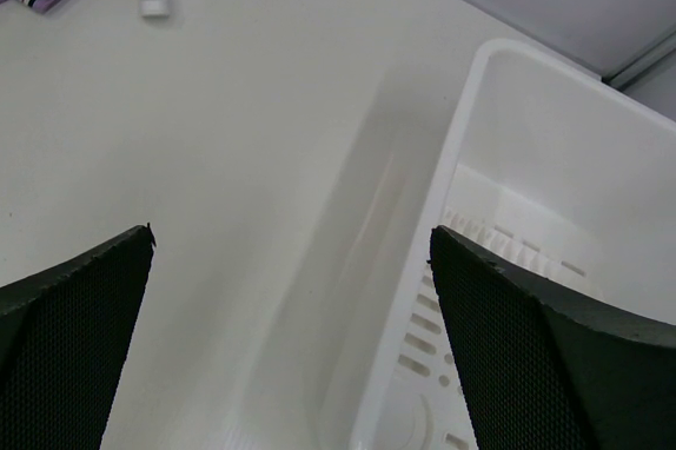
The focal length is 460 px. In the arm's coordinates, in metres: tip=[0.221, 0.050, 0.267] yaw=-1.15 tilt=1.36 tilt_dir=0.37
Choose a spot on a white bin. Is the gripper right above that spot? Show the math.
White bin: pixel (556, 169)
Spot straight below the gripper: (216, 340)
Offset right in the image ≈ 0.301 m
Offset up in the image ≈ 0.152 m
Image right, in the arm's axes = (cos(yaw), sin(yaw)) = (cos(-1.15), sin(-1.15)) = (0.408, -0.913)
Image up, in the arm's axes = (-sin(yaw), cos(yaw)) = (0.913, 0.408)
Move = offset right × image right + offset up × image up = 0.301 × (0.408, -0.913) + 0.152 × (0.913, 0.408) = (0.262, -0.213) m
Target = tip + move = (0.221, 0.050) + (0.262, -0.213) = (0.483, -0.163) m
Distance to move = √(0.262² + (-0.213)²) = 0.338 m
Lined up (within 0.02 m)? 0.338 ≥ 0.02, so no
